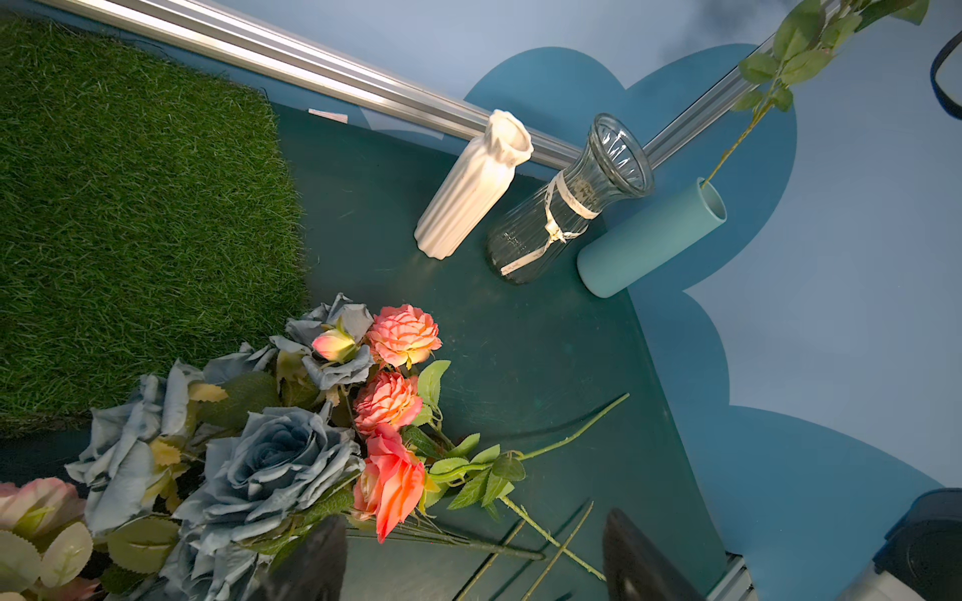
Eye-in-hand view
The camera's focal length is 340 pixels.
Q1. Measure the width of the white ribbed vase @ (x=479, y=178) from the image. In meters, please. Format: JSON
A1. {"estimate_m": 0.055}

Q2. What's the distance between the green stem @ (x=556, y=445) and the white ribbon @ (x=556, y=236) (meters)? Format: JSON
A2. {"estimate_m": 0.250}

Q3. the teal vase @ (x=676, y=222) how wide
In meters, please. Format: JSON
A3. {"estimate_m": 0.082}

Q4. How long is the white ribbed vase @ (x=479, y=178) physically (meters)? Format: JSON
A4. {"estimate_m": 0.176}

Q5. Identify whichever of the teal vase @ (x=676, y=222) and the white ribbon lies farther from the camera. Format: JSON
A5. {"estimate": "teal vase"}

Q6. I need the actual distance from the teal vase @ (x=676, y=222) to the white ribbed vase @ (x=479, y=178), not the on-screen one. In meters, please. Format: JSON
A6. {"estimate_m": 0.314}

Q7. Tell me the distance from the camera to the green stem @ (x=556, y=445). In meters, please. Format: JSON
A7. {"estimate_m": 0.443}

